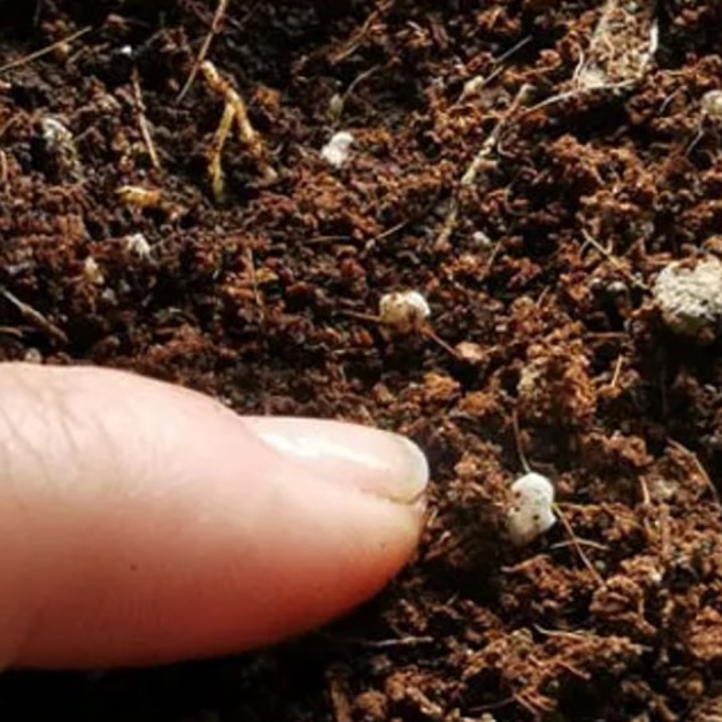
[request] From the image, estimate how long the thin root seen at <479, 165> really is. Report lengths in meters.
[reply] About 0.012 meters.
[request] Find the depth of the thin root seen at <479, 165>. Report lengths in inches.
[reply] About 7.3 inches.
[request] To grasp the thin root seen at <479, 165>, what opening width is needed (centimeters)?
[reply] About 0.1 centimeters.
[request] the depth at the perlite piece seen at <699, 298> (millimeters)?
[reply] About 175 millimeters.
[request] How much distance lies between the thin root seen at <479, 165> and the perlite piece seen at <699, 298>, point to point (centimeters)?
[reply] About 2.0 centimeters.
